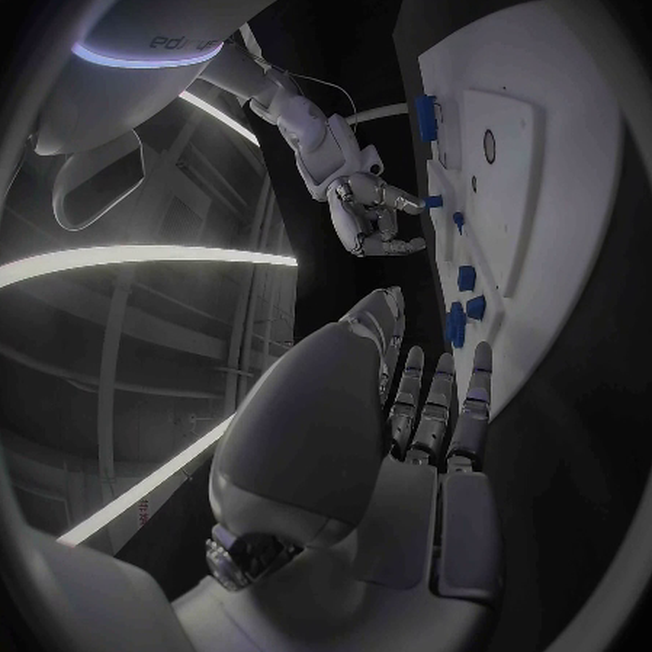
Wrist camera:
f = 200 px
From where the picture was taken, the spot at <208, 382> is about 100.5 inches away.
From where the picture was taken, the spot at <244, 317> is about 108.2 inches away.
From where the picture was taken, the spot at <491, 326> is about 5.4 inches away.
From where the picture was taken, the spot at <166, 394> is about 74.9 inches away.
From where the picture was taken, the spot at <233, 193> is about 100.8 inches away.
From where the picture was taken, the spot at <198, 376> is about 94.1 inches away.
